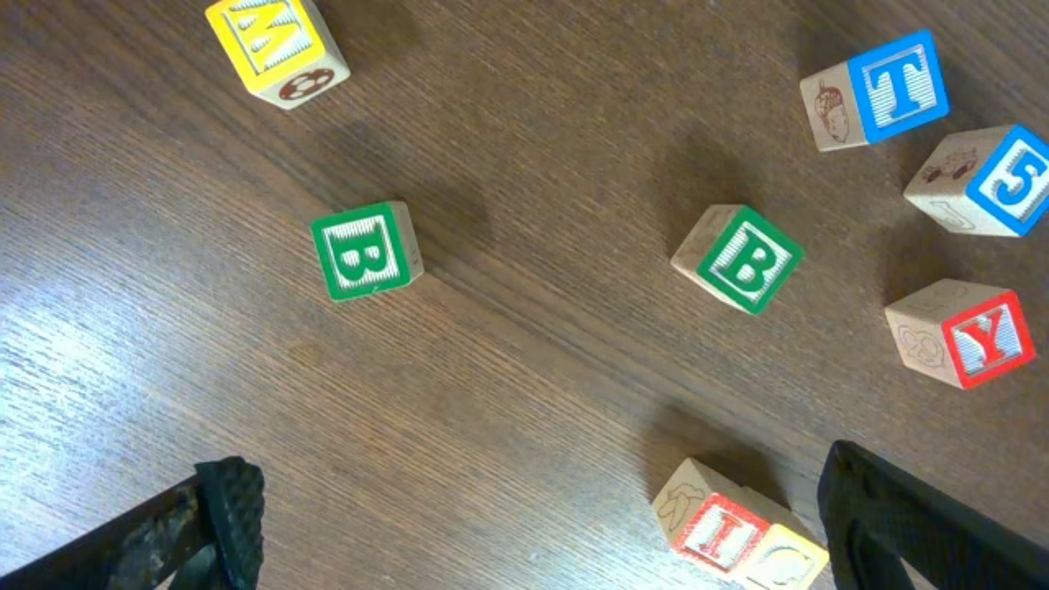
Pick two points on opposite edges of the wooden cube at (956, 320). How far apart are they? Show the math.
Physical span ≈ 4.3 cm
Opposite edges: (941, 281), (980, 381)
Apparent span = √((980 − 941)² + (381 − 281)²) = 107 px
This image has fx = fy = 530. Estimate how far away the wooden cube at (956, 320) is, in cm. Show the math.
Distance from the camera = focal length × physical span ÷ apparent span = 530 × 4.3 ÷ 107 = 21.3 cm
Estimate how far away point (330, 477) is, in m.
0.23
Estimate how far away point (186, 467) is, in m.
0.23
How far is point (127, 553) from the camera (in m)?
0.06
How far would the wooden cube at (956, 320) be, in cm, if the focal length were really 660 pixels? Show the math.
Distance from the camera = focal length × physical span ÷ apparent span = 660 × 4.3 ÷ 107 = 26.5 cm
